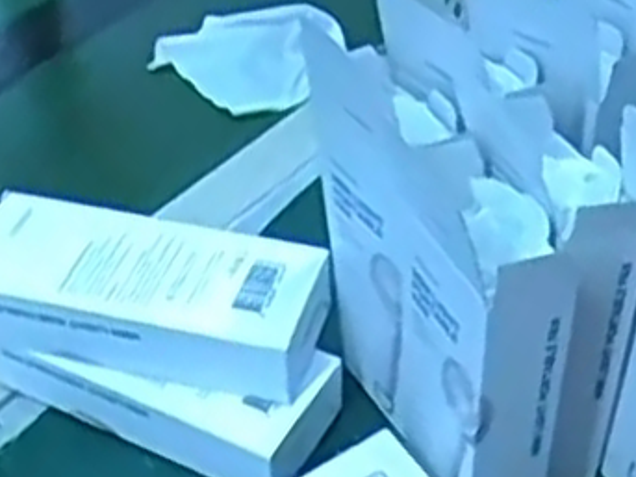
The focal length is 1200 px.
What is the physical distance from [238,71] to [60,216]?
0.278 m

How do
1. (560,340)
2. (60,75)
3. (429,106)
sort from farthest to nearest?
(60,75) → (429,106) → (560,340)

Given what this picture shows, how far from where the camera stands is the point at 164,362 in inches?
21.38

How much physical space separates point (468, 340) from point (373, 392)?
0.154 metres

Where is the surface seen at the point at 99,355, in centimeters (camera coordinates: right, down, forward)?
(-9.9, 5.3, 55.2)

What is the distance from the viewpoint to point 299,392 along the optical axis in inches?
21.22

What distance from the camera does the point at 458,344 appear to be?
44.7cm

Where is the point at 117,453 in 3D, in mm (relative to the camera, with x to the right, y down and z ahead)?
(-95, 102, 575)

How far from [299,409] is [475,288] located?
0.479 feet

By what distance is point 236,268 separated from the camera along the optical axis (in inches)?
21.82

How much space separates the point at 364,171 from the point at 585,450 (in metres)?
0.170

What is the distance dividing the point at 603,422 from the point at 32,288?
261mm

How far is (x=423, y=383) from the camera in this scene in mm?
507

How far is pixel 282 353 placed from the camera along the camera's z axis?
517 mm

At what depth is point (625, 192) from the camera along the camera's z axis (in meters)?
0.451

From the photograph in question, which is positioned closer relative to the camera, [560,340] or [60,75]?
[560,340]

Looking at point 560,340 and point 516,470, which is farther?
point 516,470

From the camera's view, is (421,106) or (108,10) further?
(108,10)

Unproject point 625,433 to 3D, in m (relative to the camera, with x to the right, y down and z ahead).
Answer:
(0.135, 0.086, 0.519)

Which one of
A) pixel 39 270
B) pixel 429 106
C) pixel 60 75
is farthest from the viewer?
pixel 60 75

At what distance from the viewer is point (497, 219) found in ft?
1.389

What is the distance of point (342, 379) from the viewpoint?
586mm

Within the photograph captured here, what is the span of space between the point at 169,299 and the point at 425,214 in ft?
0.498
